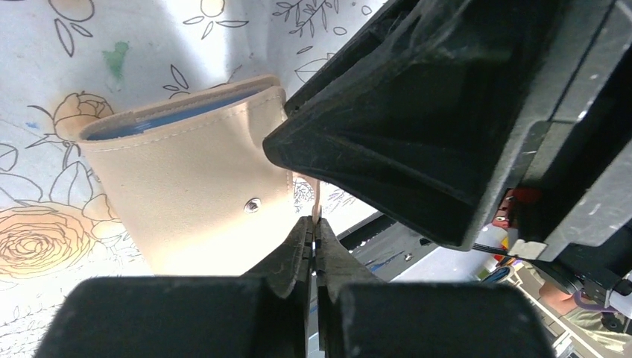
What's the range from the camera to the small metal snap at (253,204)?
around 15.3 centimeters
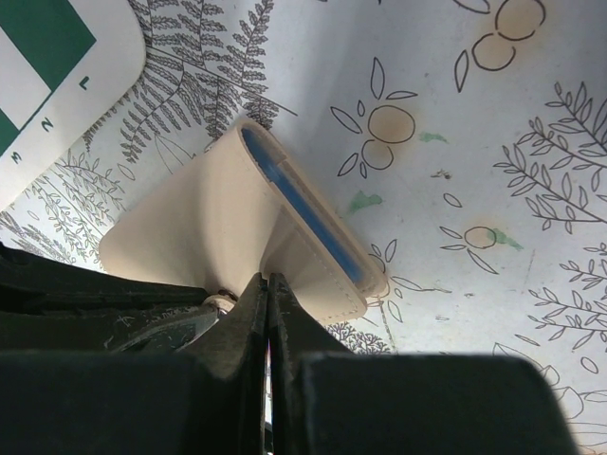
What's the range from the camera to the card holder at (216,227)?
around 14.4 centimeters
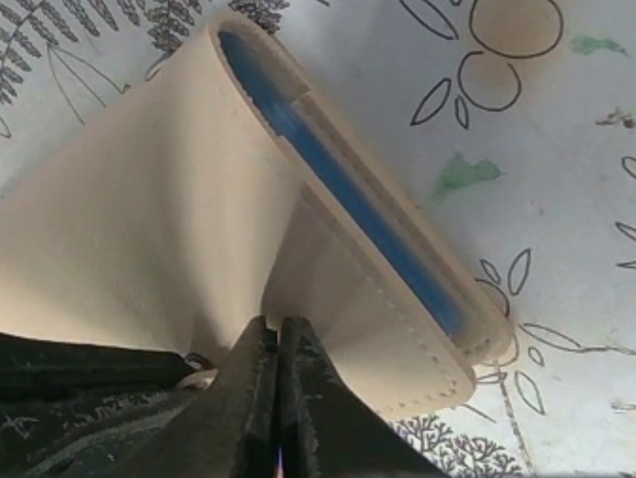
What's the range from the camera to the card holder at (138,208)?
around 15.0 centimeters
